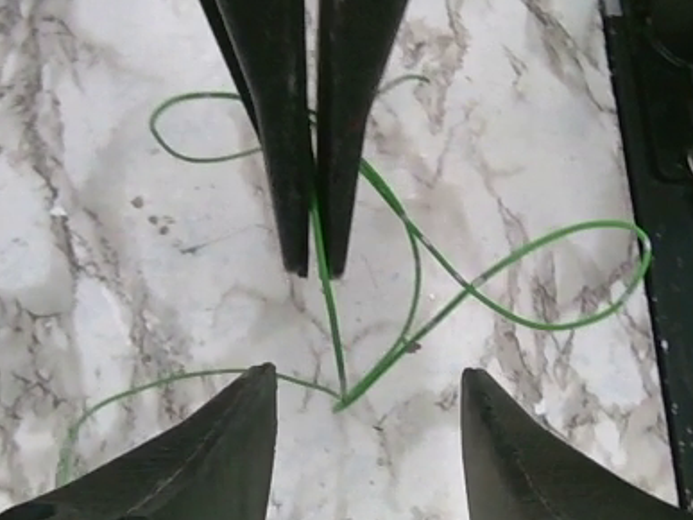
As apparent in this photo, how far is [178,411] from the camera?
1.110 ft

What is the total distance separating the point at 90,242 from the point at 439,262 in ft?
0.580

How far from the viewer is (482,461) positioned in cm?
11.0

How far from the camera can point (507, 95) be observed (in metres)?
0.409

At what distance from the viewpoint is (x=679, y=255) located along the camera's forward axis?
15.71 inches

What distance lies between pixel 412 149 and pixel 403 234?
0.160 feet

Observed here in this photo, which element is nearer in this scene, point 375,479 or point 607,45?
point 375,479

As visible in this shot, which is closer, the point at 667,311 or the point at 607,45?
the point at 667,311

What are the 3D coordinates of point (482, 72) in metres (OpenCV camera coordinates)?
(0.080, -0.109, 0.411)

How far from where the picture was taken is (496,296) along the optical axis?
0.376m

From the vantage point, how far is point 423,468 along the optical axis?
346mm

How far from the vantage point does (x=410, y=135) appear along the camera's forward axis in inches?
15.51

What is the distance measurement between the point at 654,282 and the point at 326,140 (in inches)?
12.73

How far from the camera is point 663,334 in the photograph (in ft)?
1.260

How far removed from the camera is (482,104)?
0.406 m

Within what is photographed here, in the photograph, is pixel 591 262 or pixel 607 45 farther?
pixel 607 45

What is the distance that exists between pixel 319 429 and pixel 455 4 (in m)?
0.259

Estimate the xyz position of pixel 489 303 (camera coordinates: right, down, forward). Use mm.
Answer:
(77, 24, 373)

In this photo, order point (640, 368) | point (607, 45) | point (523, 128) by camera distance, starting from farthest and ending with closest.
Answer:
point (607, 45) → point (523, 128) → point (640, 368)

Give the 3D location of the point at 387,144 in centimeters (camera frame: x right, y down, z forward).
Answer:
(2.3, -6.3, 39.1)

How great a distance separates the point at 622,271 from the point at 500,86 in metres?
0.128

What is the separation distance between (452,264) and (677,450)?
162mm

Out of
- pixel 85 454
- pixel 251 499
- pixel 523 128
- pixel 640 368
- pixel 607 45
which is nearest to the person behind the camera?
pixel 251 499
